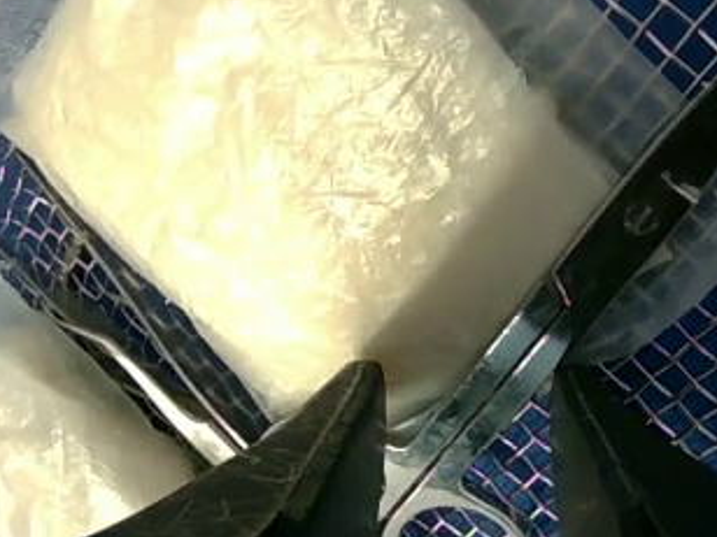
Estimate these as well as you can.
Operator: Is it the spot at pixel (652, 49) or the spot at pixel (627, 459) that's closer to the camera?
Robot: the spot at pixel (627, 459)
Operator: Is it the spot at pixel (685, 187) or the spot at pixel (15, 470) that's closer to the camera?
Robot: the spot at pixel (685, 187)
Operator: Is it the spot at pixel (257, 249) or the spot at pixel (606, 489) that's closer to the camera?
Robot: the spot at pixel (606, 489)
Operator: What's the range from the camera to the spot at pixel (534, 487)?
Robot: approx. 0.160 m
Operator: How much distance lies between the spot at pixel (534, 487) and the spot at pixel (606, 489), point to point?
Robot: approx. 0.074 m
